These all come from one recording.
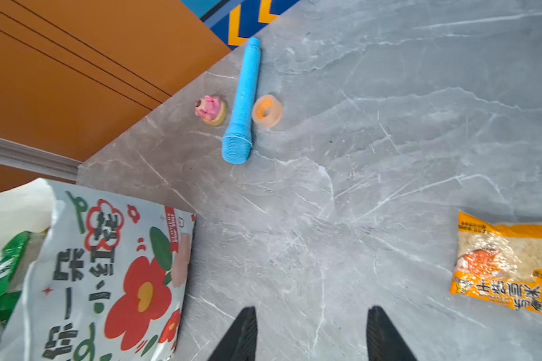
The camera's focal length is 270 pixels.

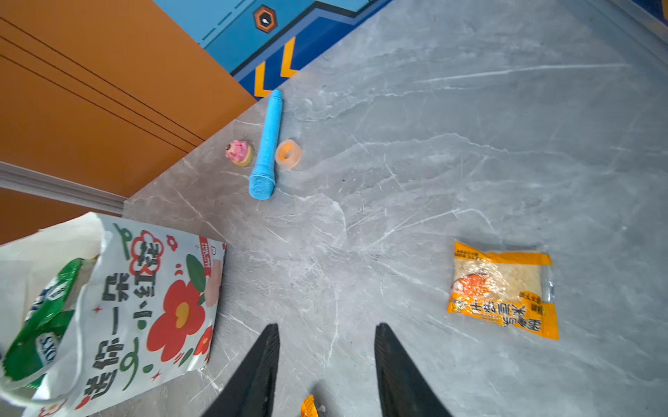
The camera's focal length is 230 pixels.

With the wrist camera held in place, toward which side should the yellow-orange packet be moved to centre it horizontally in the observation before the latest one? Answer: left
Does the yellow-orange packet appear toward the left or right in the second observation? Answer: right
